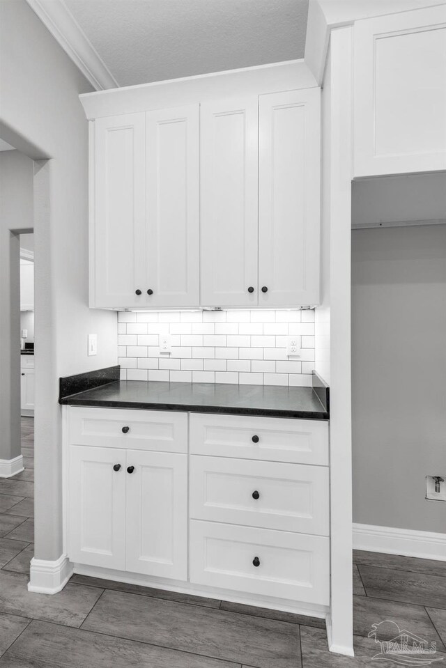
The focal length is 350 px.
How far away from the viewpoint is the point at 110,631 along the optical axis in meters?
1.54

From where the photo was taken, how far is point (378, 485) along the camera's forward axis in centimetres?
212

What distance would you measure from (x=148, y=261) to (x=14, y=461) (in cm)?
257

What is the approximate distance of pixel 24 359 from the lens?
17.8 ft

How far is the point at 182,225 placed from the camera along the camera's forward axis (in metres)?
1.98

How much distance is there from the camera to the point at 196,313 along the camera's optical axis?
7.76 feet

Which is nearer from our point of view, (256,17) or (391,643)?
(391,643)

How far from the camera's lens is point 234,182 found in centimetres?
190

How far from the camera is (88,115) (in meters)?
2.07

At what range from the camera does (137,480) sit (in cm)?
177

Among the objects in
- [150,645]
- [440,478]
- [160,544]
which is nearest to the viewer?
[150,645]

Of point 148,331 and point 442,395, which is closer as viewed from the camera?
point 442,395

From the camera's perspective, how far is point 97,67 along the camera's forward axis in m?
2.09

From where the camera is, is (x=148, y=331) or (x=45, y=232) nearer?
(x=45, y=232)

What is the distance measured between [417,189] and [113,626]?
243cm

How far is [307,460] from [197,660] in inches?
35.5

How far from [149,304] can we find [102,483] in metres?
1.00

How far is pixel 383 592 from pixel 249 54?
120 inches

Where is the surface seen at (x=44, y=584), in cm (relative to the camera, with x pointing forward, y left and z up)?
(179, 92, -129)

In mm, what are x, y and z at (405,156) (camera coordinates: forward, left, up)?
(1382, -725, 704)

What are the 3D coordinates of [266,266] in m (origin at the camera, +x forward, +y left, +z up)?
(1.87, -0.23, 0.36)

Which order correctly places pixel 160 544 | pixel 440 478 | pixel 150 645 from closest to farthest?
1. pixel 150 645
2. pixel 160 544
3. pixel 440 478

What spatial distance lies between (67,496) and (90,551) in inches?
11.9
